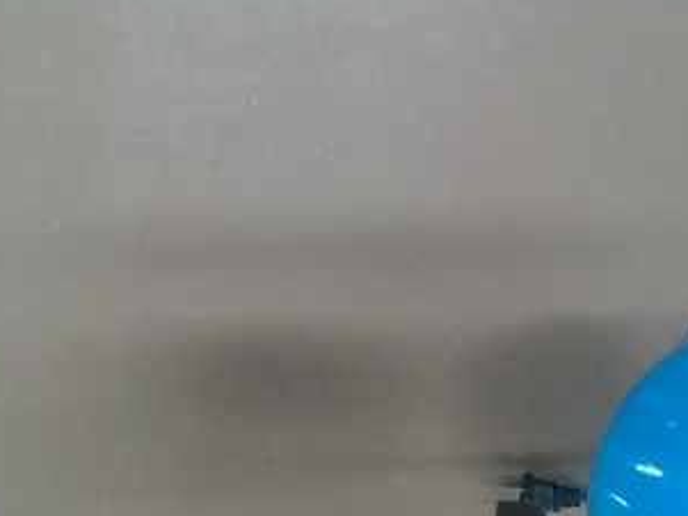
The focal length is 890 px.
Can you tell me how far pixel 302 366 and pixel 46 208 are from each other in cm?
19.1

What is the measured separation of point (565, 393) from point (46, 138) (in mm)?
370

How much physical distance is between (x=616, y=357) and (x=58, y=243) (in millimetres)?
365

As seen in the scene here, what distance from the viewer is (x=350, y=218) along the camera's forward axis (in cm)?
55.9

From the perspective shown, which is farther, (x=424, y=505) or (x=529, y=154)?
(x=424, y=505)

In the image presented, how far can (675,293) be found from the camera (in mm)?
578

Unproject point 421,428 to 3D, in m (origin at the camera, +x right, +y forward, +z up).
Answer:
(0.050, 0.588, -0.110)

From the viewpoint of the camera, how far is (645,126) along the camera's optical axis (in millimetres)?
556

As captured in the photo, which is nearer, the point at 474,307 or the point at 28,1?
the point at 28,1

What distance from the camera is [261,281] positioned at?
56.4 centimetres

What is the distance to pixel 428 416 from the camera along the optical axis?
0.59 meters

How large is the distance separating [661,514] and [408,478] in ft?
0.83

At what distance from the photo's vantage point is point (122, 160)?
545mm

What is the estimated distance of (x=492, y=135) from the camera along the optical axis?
21.76 inches

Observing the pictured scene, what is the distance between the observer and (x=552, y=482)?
0.60 metres

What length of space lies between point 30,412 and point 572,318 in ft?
1.17

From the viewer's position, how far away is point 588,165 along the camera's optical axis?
559 millimetres

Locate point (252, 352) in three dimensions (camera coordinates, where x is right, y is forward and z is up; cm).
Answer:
(-5.9, 57.3, -6.0)

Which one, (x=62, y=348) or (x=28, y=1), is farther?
(x=62, y=348)

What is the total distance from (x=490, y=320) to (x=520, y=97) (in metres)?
0.14

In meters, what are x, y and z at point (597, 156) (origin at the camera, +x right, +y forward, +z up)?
(0.158, 0.558, 0.064)
